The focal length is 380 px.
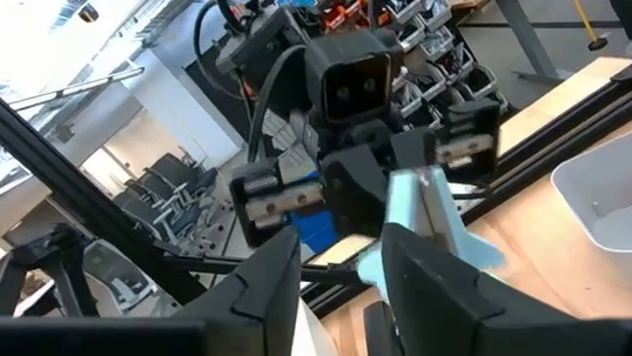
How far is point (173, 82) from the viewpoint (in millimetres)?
4859

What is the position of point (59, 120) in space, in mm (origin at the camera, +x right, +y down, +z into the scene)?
(-3137, -704, 4503)

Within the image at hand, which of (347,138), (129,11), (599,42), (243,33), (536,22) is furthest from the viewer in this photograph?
(129,11)

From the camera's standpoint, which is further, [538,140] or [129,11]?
[129,11]

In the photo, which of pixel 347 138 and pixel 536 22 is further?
pixel 536 22

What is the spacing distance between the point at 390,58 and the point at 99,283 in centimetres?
364.0

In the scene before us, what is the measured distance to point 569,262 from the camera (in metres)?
0.406

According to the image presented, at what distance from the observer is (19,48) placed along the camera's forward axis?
3.636 m

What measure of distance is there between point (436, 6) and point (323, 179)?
2021 millimetres

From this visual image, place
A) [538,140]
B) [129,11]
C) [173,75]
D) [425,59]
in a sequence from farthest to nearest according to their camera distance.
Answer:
[173,75] → [129,11] → [425,59] → [538,140]

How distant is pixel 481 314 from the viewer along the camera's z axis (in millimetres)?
60

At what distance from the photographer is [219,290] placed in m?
0.066

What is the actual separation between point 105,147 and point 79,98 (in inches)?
25.88

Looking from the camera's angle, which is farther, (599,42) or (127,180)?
(127,180)

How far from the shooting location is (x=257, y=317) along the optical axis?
0.189 ft

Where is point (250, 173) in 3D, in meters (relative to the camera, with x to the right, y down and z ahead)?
(-0.040, -0.003, 0.229)

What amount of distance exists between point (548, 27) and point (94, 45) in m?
4.284

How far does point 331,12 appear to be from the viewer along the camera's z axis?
1994 millimetres

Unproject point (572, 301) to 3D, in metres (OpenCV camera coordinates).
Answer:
(0.246, 0.118, 0.372)

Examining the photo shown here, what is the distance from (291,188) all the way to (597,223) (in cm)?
35.9

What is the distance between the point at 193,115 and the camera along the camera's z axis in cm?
494.5

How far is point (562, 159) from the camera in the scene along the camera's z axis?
0.519 metres

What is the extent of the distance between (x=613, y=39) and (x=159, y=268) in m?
2.748
